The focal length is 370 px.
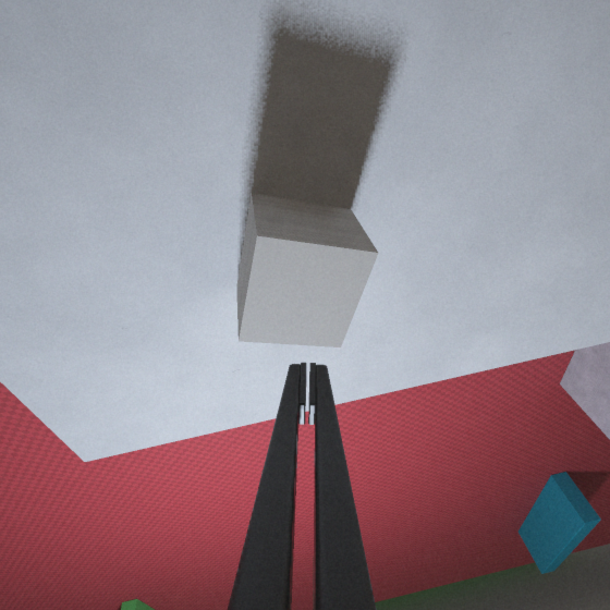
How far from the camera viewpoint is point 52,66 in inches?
5.69

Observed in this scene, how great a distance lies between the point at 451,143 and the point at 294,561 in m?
2.758

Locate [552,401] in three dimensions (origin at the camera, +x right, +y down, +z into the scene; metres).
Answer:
(1.106, 0.430, 1.646)

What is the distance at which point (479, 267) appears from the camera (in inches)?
9.57

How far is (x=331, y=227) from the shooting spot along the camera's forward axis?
0.176 meters

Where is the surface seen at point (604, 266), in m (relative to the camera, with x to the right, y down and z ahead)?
(0.212, -0.027, 0.261)

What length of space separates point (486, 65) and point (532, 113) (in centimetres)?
3.8

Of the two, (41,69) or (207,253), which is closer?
(41,69)

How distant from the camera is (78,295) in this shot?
0.208m

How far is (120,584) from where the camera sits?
211.6 cm

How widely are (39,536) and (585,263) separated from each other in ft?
7.280

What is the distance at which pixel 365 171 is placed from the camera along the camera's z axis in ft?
0.626

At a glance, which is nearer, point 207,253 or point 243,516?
point 207,253

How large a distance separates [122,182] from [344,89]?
0.112 meters

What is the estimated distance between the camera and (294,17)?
14.7 centimetres

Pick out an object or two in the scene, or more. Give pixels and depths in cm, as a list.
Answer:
- block [301, 272]: 16.5 cm

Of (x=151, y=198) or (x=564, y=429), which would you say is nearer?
(x=151, y=198)

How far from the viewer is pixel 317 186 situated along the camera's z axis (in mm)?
192
